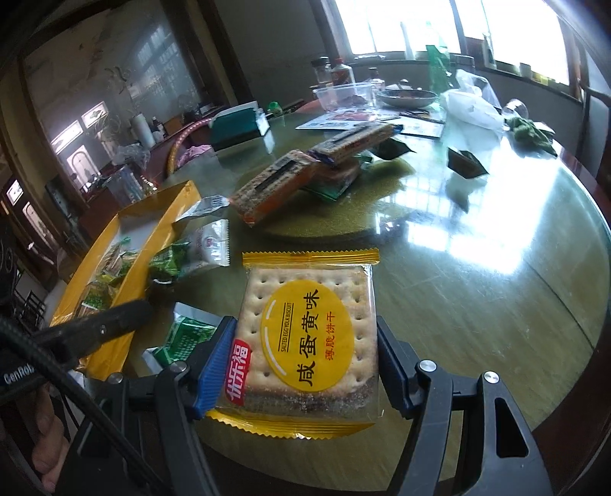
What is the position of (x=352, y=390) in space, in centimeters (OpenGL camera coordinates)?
(2.0, -5.4, -8.3)

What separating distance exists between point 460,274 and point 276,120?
68.0cm

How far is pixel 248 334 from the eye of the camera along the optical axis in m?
0.102

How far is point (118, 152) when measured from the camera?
0.947 metres

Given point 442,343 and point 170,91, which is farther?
point 170,91

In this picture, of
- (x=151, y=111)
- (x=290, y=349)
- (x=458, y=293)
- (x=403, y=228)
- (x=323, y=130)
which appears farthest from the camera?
(x=151, y=111)

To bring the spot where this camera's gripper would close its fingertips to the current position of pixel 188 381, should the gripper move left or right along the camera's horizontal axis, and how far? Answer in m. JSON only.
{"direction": "left", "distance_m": 0.041}

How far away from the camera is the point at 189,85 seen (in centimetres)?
124.6

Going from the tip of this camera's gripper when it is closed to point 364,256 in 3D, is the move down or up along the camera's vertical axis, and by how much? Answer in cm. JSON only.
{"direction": "up", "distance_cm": 3.7}

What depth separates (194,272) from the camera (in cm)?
22.8

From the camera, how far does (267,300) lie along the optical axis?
0.371 ft

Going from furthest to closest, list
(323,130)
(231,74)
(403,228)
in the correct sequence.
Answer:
(231,74) → (323,130) → (403,228)

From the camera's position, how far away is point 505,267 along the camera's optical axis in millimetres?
165

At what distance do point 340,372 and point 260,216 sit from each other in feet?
0.663

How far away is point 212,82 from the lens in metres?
1.305

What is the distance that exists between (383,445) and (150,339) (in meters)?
0.263

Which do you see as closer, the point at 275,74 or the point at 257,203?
the point at 257,203

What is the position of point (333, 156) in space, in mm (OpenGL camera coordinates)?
(35, 114, -246)

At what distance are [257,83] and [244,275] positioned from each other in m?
1.911

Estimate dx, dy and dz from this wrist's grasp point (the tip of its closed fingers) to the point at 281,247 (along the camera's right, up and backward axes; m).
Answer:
(-0.025, 0.048, -0.138)

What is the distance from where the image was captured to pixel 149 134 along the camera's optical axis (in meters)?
1.068

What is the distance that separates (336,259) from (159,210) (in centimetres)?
38.5

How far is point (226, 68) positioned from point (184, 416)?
209.4 cm

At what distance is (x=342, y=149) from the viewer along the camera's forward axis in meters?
0.248

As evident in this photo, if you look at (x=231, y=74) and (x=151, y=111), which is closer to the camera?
(x=151, y=111)

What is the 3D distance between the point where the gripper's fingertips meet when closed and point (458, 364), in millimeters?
122

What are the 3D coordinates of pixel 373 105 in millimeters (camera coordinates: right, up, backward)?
(192, 414, -520)
